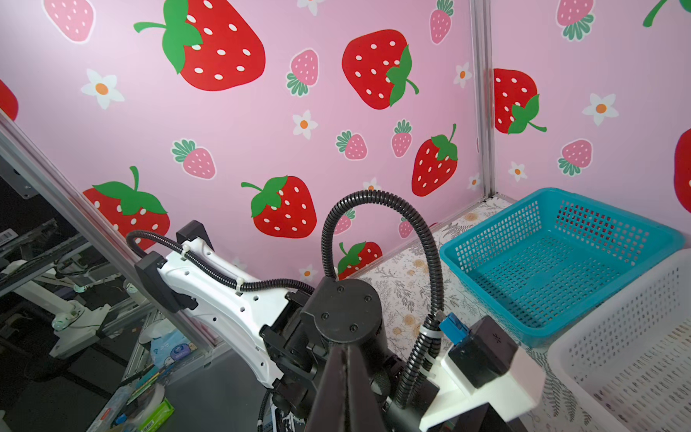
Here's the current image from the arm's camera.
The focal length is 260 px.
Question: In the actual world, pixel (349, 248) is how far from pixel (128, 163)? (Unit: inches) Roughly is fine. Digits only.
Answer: 23

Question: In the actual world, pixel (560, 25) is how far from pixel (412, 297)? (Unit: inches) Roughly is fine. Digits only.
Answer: 26

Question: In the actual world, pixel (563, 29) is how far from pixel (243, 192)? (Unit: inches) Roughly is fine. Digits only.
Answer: 31

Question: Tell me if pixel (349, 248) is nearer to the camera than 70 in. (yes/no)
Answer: yes

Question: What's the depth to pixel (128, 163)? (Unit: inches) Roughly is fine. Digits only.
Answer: 21

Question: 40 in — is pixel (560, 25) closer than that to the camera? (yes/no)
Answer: yes

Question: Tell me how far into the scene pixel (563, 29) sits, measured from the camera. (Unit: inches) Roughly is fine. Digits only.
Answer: 21

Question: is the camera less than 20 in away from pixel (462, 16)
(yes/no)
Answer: no

